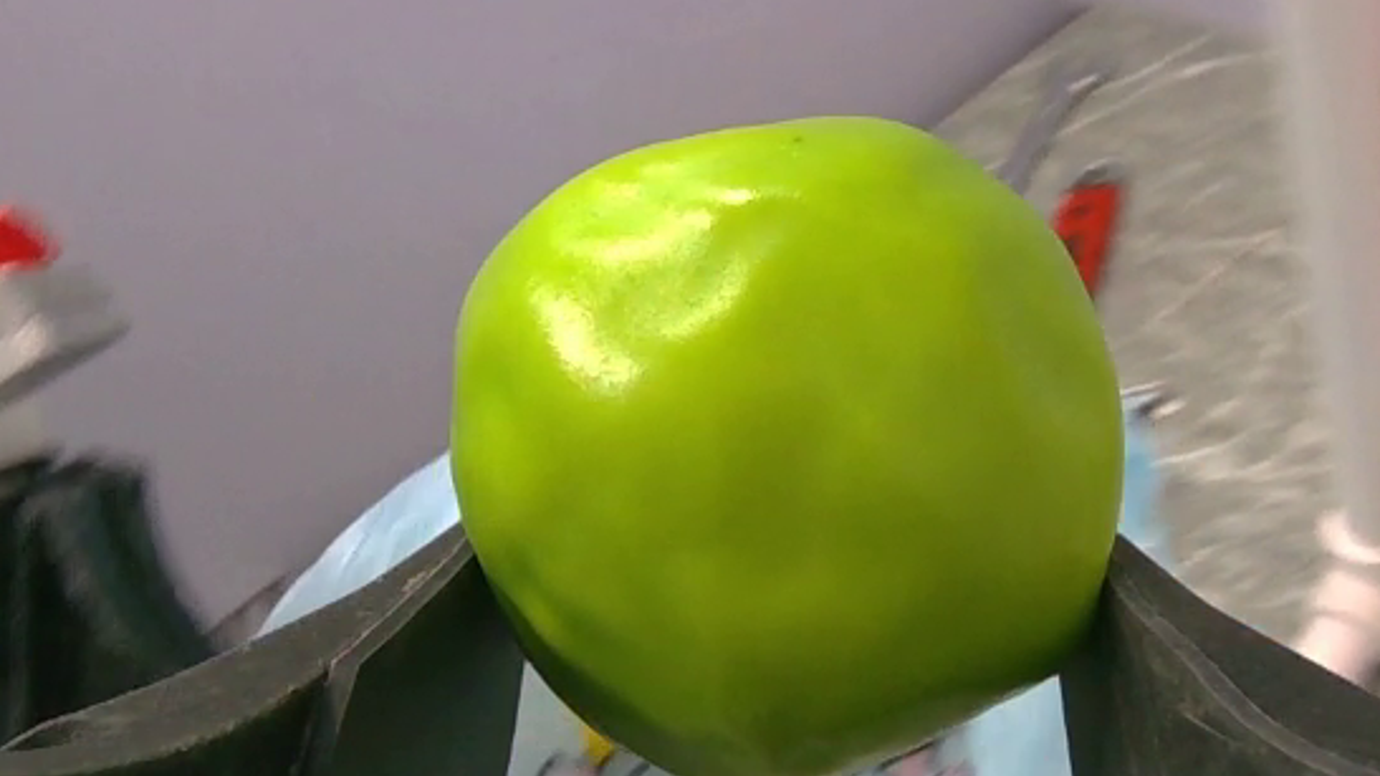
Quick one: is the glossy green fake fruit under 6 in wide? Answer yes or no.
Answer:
Yes.
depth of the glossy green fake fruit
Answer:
Its depth is about 3.9 in.
